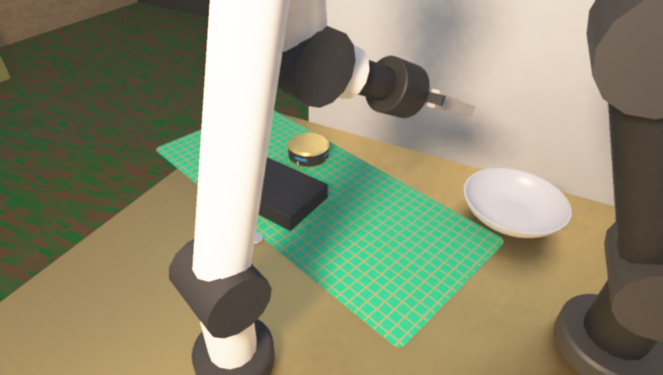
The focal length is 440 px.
(1) Please report the distance between the lens and the box at (289, 194).
[A] 17.0 in
[B] 30.7 in
Solution: [B] 30.7 in
(2) Which of these is closer to the viewer: the can at (308, 150) or the spot at pixel (209, 260)?
[A] the can at (308, 150)
[B] the spot at pixel (209, 260)
Solution: [B] the spot at pixel (209, 260)
(3) How far does the spot at pixel (650, 319) lie from the point of view of this shot?
[A] 18.9 in
[B] 61.9 in
[C] 34.2 in
[D] 112.2 in
Solution: [A] 18.9 in
(4) Check whether the spot at pixel (227, 39) lies at a greater depth than the bowl at (517, 202).
[A] No
[B] Yes
Solution: [A] No
(5) Compute the depth of the spot at pixel (208, 151) in camera coordinates.
[A] 30.1 in
[B] 127.3 in
[C] 14.6 in
[D] 61.9 in
Solution: [C] 14.6 in
(6) The spot at pixel (381, 145) is it farther from camera than the spot at pixel (254, 345)?
[A] No
[B] Yes
Solution: [B] Yes
(7) Distance, the box at (289, 194) to the spot at pixel (227, 39)?
[A] 30.3 in
[B] 18.6 in
Solution: [B] 18.6 in
